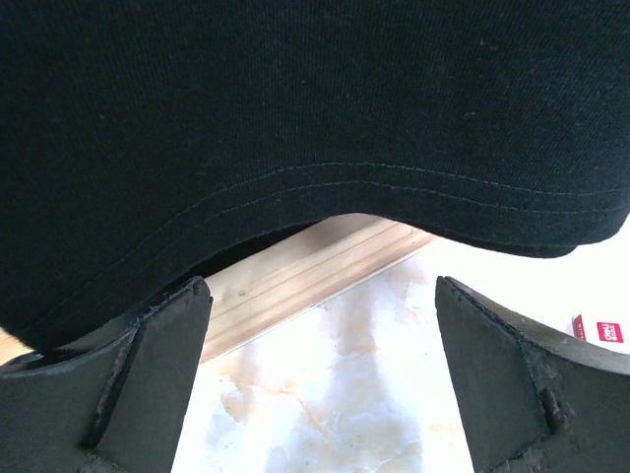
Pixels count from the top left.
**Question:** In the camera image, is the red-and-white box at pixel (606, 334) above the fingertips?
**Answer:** No.

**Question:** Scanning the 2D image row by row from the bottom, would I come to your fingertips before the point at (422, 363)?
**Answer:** No.

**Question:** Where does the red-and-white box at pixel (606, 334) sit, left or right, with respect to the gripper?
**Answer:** Right.

